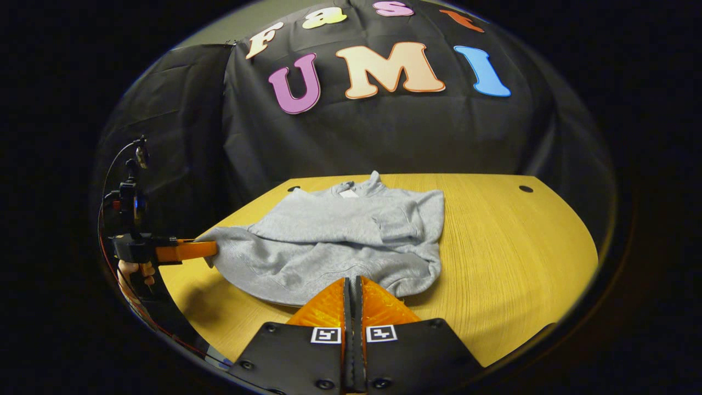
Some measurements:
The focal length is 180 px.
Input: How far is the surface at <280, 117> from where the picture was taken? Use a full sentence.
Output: The surface at <280, 117> appears at a camera distance of 27.2 in.
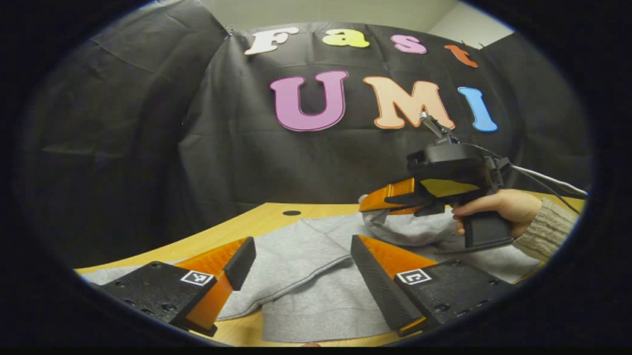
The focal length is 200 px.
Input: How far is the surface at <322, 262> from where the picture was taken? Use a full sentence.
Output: The surface at <322, 262> appears at a camera distance of 8.0 in.
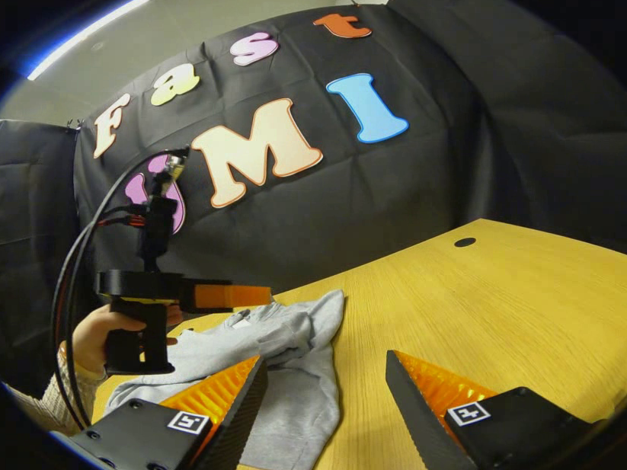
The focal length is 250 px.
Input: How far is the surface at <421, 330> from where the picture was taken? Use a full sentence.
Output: The surface at <421, 330> appears at a camera distance of 11.1 in.
